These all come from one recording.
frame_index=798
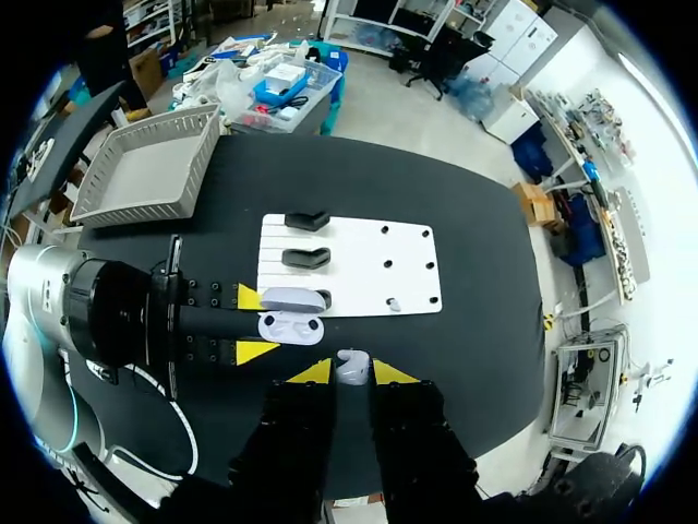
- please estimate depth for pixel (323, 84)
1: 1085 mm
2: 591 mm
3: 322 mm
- 2
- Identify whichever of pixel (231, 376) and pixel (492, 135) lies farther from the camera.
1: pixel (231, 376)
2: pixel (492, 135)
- 2
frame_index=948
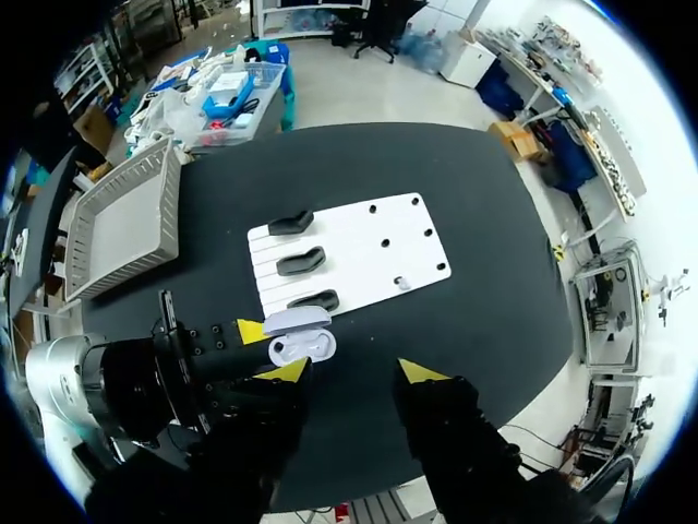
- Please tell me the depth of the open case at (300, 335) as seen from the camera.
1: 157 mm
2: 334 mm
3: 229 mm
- 1
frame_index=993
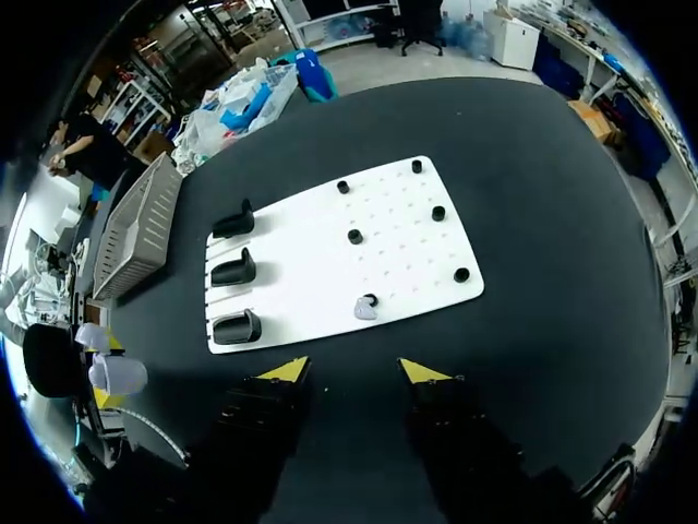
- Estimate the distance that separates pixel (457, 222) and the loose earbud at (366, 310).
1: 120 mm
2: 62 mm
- 1
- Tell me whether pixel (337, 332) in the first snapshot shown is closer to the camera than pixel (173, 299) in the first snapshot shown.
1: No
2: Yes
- 1
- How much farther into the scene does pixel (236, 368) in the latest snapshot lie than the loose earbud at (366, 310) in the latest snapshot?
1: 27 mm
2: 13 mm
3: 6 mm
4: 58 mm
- 4
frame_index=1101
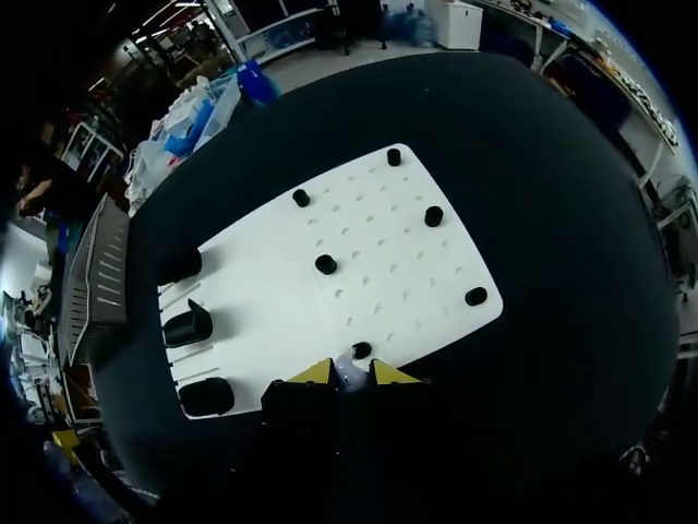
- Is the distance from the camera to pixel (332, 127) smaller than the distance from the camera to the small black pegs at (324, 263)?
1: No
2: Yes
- 1
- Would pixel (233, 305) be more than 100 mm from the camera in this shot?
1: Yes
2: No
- 1
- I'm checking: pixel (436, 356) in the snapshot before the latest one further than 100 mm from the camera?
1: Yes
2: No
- 1
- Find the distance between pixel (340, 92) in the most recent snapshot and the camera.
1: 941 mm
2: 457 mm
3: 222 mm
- 3
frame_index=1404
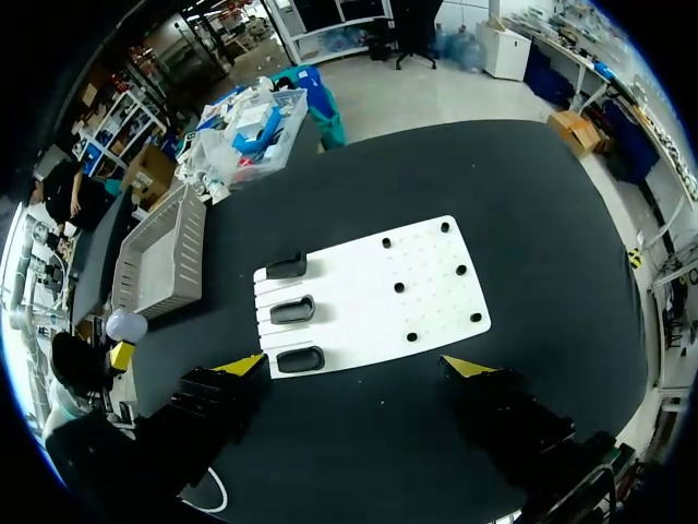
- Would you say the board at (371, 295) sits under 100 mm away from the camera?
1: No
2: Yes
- 1
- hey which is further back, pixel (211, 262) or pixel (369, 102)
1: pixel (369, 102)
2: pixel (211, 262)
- 1
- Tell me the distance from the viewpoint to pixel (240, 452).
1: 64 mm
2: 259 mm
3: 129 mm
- 2
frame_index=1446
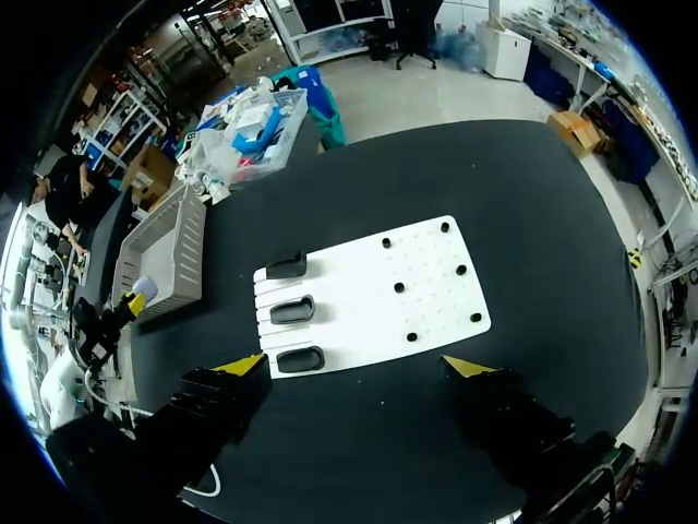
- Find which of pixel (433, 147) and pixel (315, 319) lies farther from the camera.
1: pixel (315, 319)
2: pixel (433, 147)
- 2
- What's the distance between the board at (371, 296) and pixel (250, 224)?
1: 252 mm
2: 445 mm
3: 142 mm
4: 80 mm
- 1
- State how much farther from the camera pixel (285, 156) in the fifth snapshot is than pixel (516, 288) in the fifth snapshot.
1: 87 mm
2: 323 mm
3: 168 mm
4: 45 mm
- 2
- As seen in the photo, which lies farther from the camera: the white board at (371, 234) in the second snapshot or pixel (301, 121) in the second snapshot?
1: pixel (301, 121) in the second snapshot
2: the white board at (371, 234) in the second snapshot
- 1
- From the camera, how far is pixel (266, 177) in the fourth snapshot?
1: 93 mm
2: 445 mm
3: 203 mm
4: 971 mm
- 3
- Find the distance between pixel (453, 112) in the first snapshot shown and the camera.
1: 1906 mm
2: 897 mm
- 1
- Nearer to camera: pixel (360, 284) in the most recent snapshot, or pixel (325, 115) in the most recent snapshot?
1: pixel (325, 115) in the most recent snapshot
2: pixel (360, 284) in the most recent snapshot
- 2
